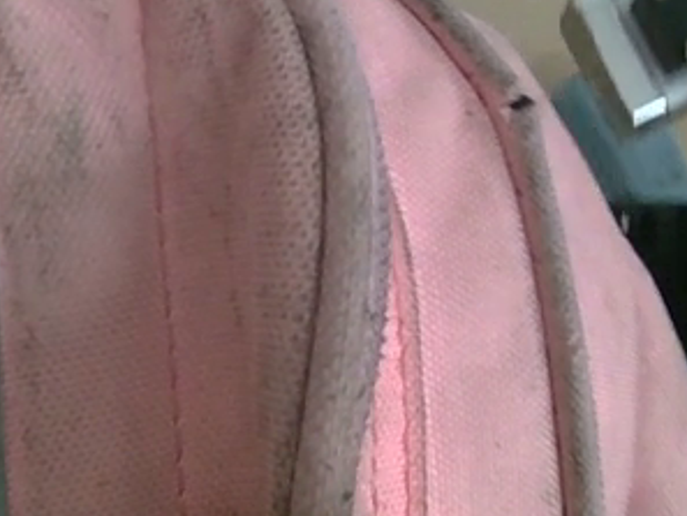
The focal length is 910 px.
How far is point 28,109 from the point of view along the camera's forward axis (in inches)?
3.86

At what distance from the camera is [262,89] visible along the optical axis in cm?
8.7

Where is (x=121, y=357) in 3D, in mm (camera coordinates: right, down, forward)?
(-25, 11, 100)

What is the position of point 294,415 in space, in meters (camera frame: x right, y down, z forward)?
(-0.004, 0.014, 0.079)

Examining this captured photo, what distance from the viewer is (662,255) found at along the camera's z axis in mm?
212

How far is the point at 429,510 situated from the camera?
0.332 feet

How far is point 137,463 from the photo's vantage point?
99 millimetres

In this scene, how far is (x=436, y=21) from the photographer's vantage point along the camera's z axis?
116mm

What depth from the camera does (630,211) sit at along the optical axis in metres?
0.217

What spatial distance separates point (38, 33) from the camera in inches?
3.87

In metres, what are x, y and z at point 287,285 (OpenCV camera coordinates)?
(-0.005, 0.002, 0.082)

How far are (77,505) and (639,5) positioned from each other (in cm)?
17.7

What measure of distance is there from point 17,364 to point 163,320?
0.054ft

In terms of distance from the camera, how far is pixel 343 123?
3.30 inches
